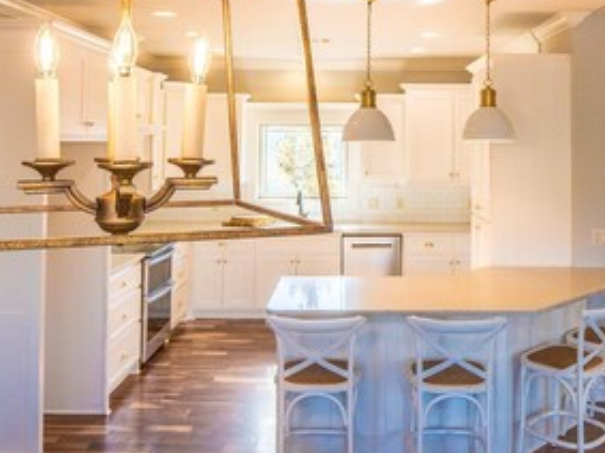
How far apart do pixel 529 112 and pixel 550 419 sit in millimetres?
1955

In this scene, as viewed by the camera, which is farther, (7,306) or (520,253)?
(520,253)

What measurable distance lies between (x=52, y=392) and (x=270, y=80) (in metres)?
3.91

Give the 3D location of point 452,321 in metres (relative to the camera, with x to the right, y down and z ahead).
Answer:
(0.67, 0.43, 3.11)

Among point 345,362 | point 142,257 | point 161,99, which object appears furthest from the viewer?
point 161,99

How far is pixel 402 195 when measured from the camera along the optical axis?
724 centimetres

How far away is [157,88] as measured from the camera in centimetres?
634

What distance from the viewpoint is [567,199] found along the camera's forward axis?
14.7 feet

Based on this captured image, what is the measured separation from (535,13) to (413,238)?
2698 mm

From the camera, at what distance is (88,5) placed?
4786 millimetres

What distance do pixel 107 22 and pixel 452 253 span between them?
354 centimetres

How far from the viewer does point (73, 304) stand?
15.1 feet

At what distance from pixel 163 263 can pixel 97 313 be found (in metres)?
1.41

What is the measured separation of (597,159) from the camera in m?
4.37

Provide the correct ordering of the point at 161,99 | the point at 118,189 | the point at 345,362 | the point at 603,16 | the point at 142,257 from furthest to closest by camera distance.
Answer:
the point at 161,99 → the point at 142,257 → the point at 603,16 → the point at 345,362 → the point at 118,189

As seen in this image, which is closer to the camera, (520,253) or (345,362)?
(345,362)

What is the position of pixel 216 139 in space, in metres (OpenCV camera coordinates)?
(-0.80, -0.84, 7.00)

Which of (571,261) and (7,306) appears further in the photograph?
(571,261)

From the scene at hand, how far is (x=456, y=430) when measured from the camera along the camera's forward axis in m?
3.50

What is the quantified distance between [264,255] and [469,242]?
199cm

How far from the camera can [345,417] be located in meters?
3.48

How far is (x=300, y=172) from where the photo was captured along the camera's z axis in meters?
7.51

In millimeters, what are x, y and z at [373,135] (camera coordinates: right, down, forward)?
(453, -573, 4438)
